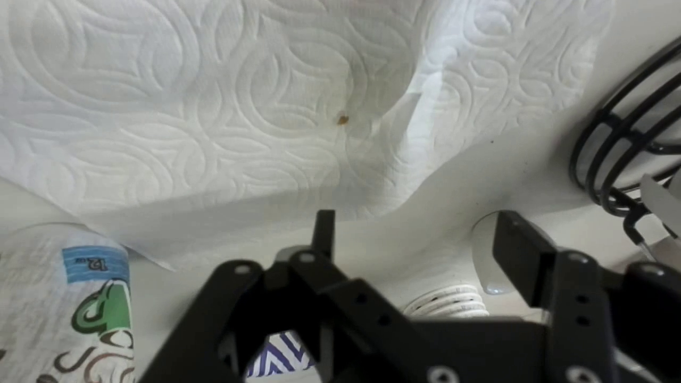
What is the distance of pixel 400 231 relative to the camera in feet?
0.969

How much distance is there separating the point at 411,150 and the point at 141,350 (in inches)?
11.45

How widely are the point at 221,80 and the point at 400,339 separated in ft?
0.427

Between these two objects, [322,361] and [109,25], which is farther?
[109,25]

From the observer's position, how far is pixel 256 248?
10.38 inches

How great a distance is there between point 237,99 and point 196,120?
21mm

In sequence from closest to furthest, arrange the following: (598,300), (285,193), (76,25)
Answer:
(598,300) < (76,25) < (285,193)

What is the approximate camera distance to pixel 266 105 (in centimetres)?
17.8

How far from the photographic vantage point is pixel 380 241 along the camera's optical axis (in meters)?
0.300

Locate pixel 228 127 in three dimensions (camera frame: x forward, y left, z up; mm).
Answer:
(182, 53, 31)

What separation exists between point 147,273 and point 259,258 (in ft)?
0.236

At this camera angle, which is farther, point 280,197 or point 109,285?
point 280,197

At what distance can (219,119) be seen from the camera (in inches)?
6.99

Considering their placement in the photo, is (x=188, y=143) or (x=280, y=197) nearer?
(x=188, y=143)

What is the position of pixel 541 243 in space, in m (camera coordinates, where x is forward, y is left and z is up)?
(0.131, -0.067, -0.017)

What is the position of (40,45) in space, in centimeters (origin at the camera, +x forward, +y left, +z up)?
(13.6, 10.6, 5.2)

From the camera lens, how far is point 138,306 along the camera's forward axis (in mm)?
280

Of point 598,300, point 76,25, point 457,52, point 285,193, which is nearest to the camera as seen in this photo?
point 598,300

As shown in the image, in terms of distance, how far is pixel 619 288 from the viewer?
0.375 ft

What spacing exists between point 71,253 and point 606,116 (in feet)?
1.017

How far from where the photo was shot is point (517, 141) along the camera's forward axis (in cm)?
24.8

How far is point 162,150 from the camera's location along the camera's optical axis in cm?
18.3

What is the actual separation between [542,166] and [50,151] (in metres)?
0.289
